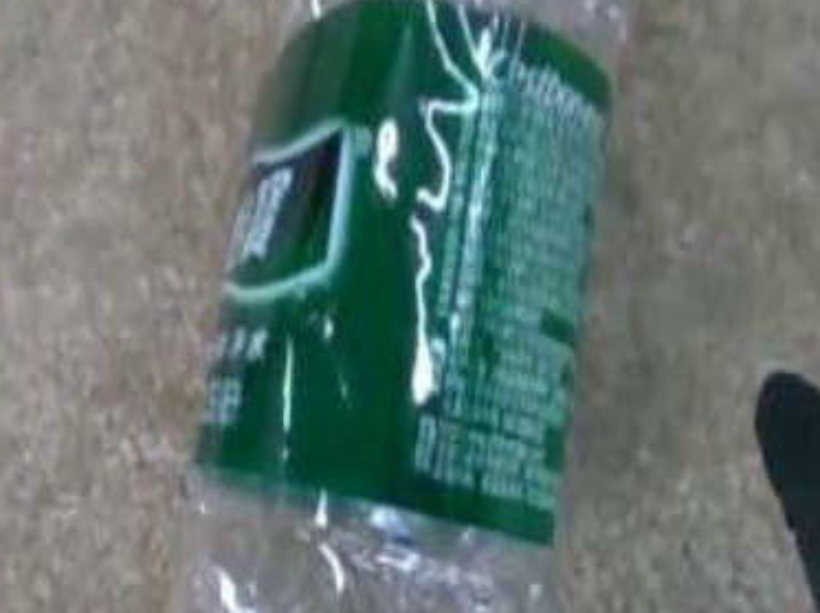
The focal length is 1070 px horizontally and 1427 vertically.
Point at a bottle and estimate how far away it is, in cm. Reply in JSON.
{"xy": [370, 495], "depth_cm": 14.9}
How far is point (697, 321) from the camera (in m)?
0.180
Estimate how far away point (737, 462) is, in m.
0.173
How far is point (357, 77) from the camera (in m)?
0.155
